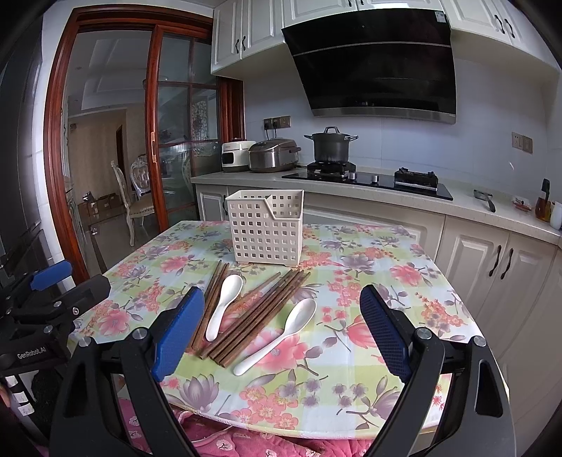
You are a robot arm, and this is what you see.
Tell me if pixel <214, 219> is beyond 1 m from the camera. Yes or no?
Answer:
yes
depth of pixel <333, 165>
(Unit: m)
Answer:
1.042 m, roughly.
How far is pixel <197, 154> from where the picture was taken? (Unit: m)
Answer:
The camera is 1.623 m from pixel <197, 154>.
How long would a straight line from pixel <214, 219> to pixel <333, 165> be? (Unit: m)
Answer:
Around 0.874 m.
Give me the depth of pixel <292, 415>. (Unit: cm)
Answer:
It's about 16.8 cm away.
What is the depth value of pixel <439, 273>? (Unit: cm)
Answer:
Maybe 38.8 cm.
